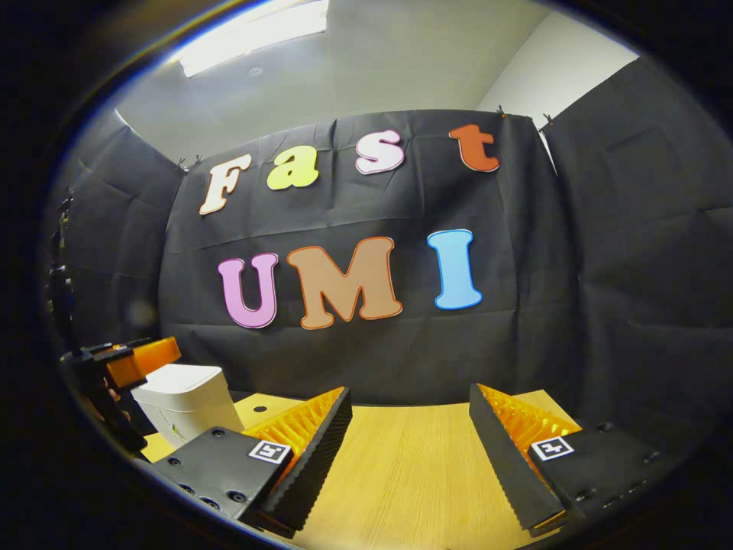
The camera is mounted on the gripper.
Along the camera's viewing axis, the spot at <584, 144> is 53.6 cm out.
Along the camera's viewing axis, the spot at <550, 369> is 62.1 cm out.
Along the camera's viewing axis, the spot at <293, 373> is 83.2 cm out.
Along the camera's viewing axis, the spot at <451, 127> is 85.7 cm out.
Along the camera's viewing axis, the spot at <243, 247> is 90.0 cm out.
Along the camera's viewing axis, the spot at <422, 294> is 76.0 cm out.
The distance from the camera to the spot at <598, 348> comes out to 52.6 cm.
